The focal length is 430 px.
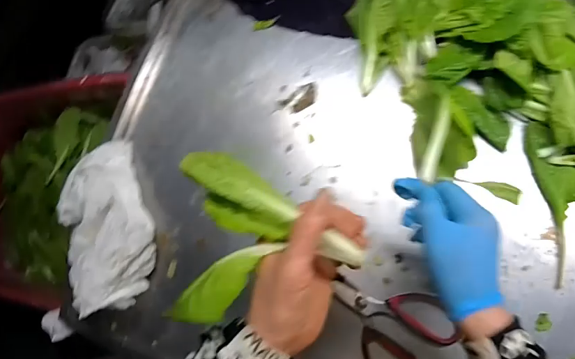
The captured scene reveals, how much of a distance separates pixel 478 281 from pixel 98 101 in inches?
29.79

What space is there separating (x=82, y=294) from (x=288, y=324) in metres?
0.344

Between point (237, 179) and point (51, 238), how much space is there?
30.86 inches

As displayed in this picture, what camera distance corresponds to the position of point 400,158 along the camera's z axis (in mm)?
502

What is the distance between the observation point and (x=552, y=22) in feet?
1.469

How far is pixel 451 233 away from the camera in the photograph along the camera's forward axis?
31.2 centimetres

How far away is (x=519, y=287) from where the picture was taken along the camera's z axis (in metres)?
0.431

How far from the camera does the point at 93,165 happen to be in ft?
1.821

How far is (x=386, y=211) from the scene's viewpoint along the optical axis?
1.609 ft

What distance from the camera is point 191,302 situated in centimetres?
31.0

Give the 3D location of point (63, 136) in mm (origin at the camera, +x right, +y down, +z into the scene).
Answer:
(-496, -106, 844)

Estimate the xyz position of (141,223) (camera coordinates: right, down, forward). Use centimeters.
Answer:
(-19.5, 5.2, 54.2)

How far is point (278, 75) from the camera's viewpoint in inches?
22.54

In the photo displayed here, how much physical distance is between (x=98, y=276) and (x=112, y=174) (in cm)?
13.4

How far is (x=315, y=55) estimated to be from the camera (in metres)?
0.570

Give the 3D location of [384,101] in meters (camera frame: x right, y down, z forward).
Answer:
(0.119, -0.101, 0.529)
